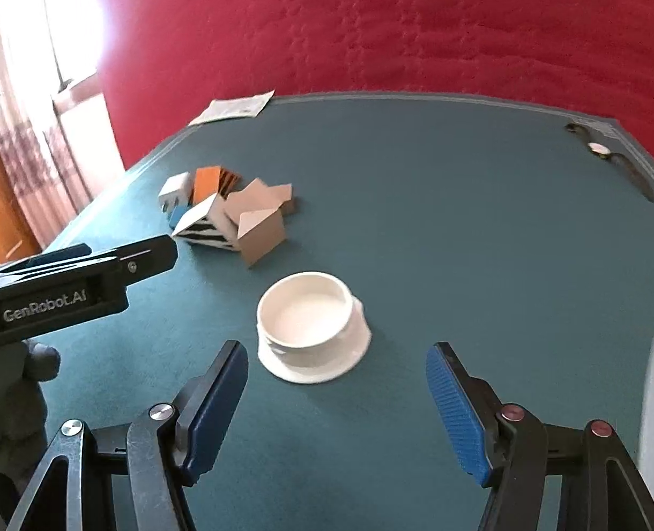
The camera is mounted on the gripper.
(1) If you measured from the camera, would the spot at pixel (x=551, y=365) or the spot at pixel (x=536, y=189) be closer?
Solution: The spot at pixel (x=551, y=365)
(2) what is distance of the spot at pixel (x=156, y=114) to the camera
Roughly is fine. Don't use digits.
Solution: Sixty-eight centimetres
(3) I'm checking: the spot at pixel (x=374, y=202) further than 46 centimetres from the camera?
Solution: No
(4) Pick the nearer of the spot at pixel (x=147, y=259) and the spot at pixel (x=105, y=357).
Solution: The spot at pixel (x=147, y=259)
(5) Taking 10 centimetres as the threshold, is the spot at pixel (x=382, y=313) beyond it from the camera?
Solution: Yes
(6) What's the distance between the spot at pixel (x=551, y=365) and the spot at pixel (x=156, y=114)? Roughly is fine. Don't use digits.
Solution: Eighty-seven centimetres
